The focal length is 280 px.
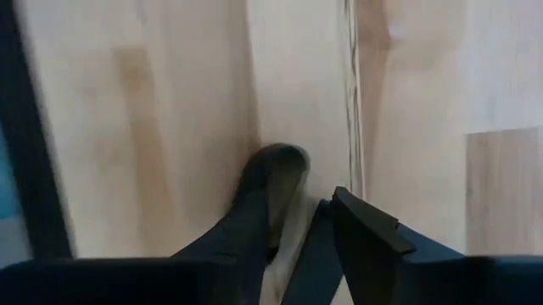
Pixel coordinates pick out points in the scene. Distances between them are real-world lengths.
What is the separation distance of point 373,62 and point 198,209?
10.1 cm

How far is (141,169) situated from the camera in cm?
12.5

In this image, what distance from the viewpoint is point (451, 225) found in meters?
0.12

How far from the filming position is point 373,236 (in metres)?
0.07

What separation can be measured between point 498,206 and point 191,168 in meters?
0.14

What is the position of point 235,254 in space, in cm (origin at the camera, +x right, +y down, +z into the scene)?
(-0.9, 2.2, 5.8)

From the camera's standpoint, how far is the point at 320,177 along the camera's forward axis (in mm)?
123

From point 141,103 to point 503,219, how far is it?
170 mm

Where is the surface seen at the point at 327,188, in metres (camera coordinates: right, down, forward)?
(0.023, 0.016, 0.124)

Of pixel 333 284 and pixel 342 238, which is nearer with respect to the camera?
pixel 342 238

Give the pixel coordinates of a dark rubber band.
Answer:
[270, 182]

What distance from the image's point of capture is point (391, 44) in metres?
0.11

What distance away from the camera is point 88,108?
121mm

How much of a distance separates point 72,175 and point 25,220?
33mm

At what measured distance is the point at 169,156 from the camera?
0.12m

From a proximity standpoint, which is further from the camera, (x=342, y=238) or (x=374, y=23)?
(x=374, y=23)

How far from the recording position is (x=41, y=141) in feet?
0.41
